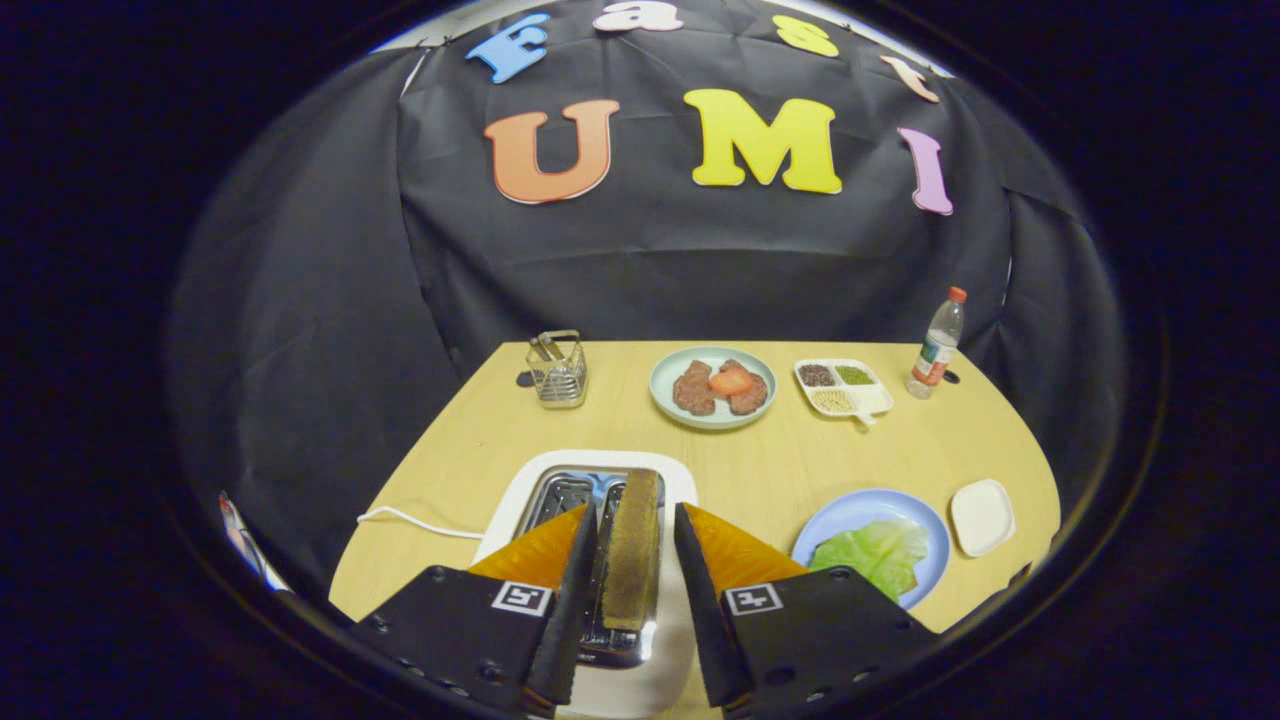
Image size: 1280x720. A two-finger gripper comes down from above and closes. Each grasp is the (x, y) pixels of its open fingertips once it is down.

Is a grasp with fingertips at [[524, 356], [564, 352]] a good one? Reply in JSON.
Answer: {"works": true}

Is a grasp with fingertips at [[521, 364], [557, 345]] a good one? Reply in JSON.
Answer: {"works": true}

